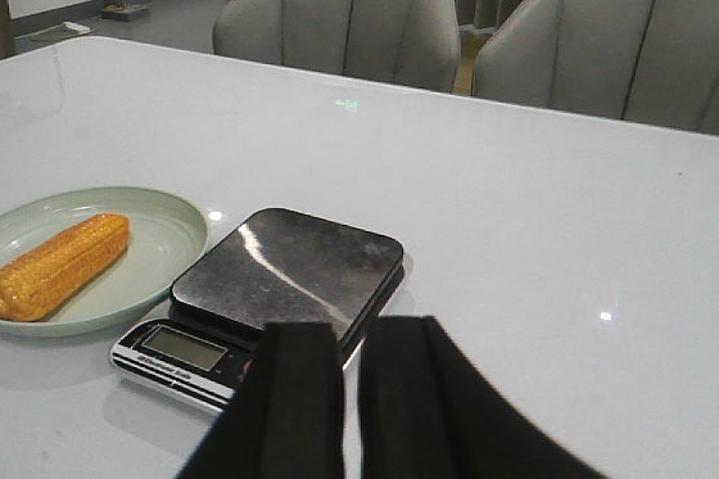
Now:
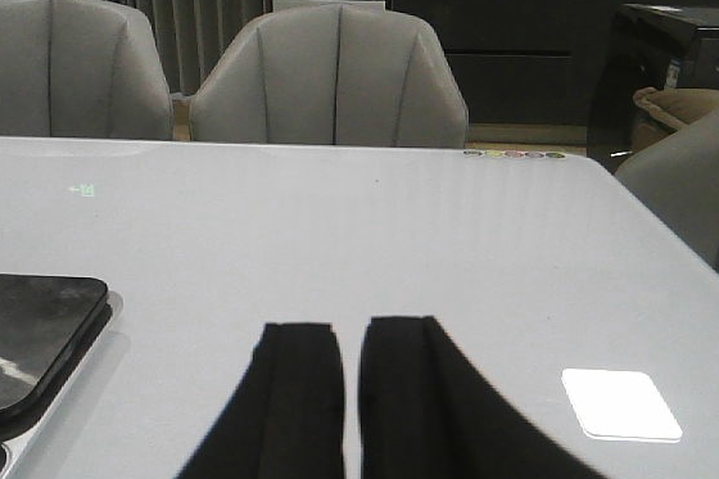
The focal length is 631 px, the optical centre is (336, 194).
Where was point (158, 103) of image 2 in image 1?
[447, 49]
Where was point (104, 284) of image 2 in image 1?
[400, 246]
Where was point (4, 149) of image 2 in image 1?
[311, 85]
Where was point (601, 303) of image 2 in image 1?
out of view
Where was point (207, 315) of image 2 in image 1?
[485, 292]
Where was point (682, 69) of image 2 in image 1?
out of view
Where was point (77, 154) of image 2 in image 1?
[372, 98]
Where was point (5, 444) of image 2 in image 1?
hidden
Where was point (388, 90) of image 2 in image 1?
[706, 61]
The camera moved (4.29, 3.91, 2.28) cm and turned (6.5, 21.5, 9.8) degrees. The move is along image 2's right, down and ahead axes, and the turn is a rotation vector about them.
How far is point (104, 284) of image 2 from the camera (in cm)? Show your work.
In image 1: (400, 246)
Lens distortion: small
With the camera's turn undone = (400, 246) rotated by (-6.5, -21.5, -9.8) degrees = (174, 331)
Parallax in x = 174 − 104 = 70 px
Pixels from centre = 174 − 336 = -162 px
Depth = (focal length × move right − pixels from centre × move ahead) ÷ parallax = (631 × 4.29 − (-162) × 2.28) ÷ 70 = (2706.99 − (-369.36)) ÷ 70 = 3076.35 ÷ 70 = 43.9 cm
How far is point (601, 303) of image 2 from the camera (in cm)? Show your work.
In image 1: out of view, so can't triangulate
Depth by eye ≈ 50.9 cm
